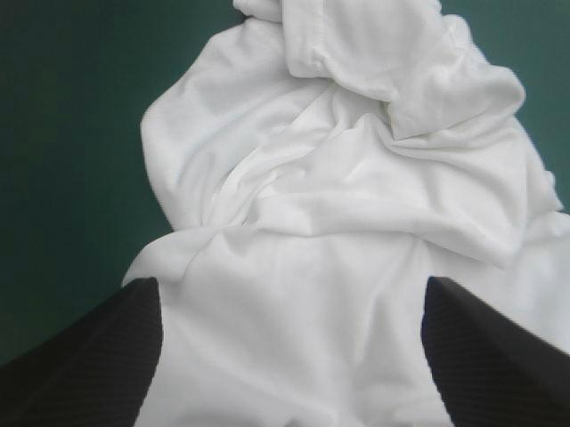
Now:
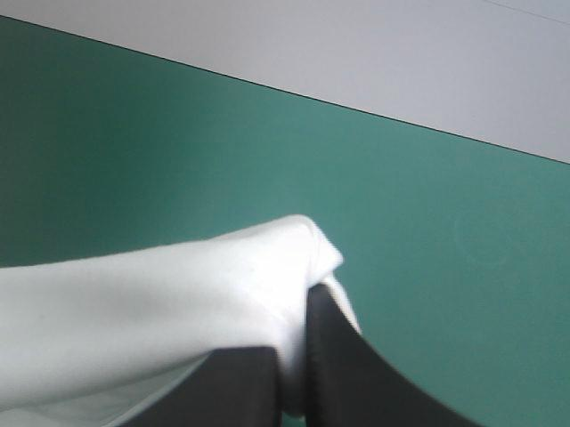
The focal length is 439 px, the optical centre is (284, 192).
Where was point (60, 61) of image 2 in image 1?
out of view
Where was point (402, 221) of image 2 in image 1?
out of view
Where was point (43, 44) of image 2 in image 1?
out of view
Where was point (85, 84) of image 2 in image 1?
out of view
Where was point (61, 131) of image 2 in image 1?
out of view
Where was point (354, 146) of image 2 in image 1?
out of view
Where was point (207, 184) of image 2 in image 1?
out of view
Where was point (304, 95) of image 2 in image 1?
out of view
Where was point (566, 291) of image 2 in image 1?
out of view
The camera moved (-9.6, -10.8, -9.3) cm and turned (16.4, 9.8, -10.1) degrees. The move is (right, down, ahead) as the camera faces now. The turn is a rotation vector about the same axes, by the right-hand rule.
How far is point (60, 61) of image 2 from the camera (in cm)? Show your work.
Match in image 1: out of view, so can't triangulate
Depth ~ 46.1 cm
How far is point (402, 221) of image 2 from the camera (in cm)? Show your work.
Match in image 1: out of view, so can't triangulate
Depth ~ 43.4 cm
